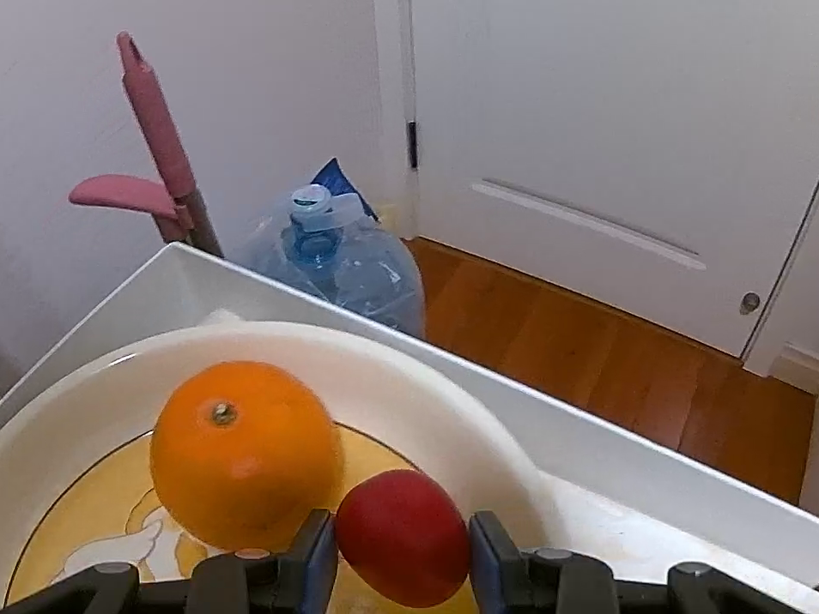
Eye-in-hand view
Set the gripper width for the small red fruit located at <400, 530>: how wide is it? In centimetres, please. 3.2 cm
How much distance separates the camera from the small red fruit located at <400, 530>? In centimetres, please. 13.2 cm
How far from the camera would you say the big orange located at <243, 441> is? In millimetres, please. 175 mm
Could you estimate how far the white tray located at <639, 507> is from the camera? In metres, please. 0.200 m
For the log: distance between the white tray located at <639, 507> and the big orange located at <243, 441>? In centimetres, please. 12.8 cm
